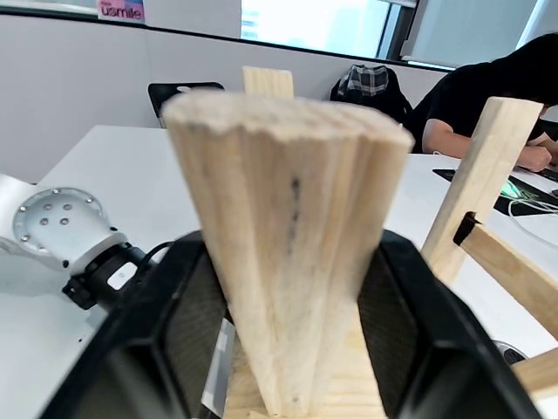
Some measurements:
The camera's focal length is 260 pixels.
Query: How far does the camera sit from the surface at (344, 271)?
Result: ~0.071 m
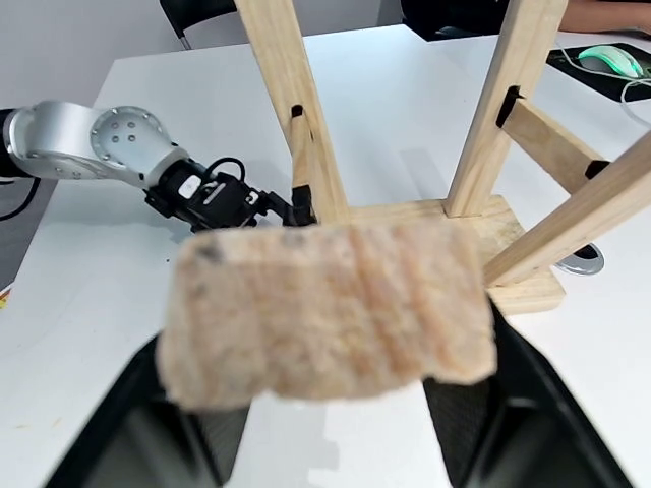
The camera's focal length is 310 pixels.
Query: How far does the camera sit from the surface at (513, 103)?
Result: ~0.236 m
